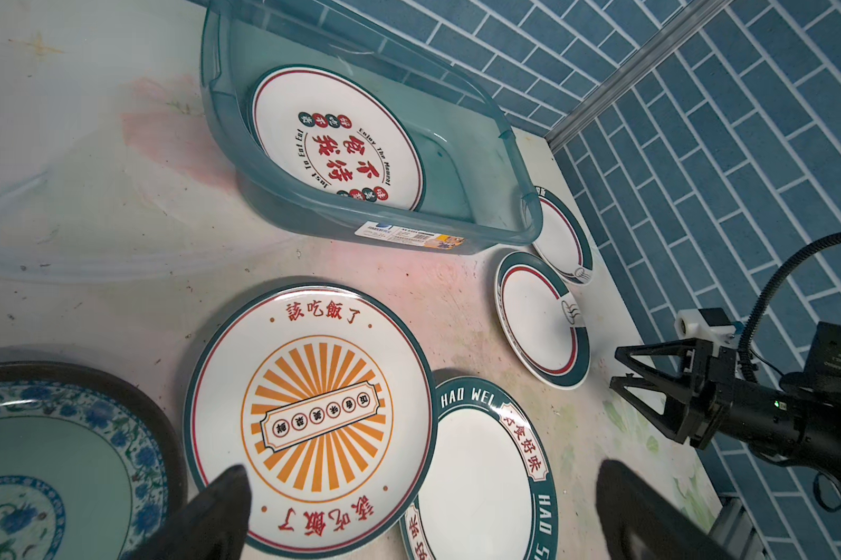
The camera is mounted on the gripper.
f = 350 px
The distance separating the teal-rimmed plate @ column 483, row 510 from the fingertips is 281 millimetres.
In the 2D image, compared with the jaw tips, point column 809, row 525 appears lower.
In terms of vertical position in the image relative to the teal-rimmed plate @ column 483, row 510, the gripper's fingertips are further up.
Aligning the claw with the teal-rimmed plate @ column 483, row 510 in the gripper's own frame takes 54 millimetres to the right and 242 millimetres down.
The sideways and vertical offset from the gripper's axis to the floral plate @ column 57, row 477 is 193 millimetres to the left and 88 millimetres down.
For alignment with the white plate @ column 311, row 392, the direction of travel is left.
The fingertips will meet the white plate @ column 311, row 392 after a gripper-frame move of 88 millimetres to the left, 118 millimetres down and 143 millimetres forward.
